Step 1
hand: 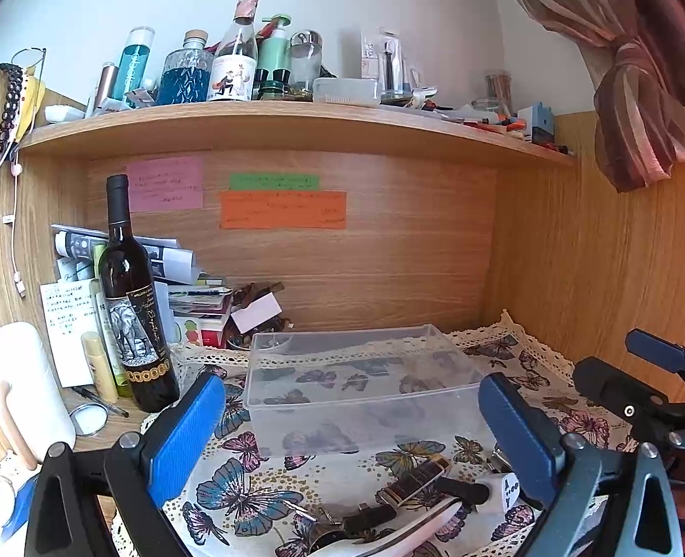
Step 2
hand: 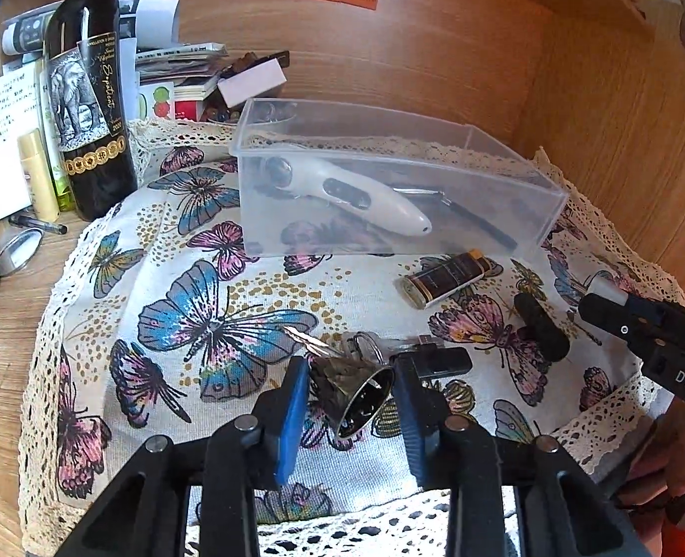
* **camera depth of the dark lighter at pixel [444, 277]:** 192 millimeters
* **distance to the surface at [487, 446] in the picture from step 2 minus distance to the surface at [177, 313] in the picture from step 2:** -88 millimeters
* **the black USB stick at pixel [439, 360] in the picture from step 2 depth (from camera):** 147 millimeters
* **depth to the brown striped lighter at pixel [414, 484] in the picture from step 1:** 228 millimeters
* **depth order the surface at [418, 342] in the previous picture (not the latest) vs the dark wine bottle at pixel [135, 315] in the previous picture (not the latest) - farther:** the surface at [418, 342] in the previous picture (not the latest)
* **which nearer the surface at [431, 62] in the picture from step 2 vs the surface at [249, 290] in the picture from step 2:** the surface at [249, 290] in the picture from step 2
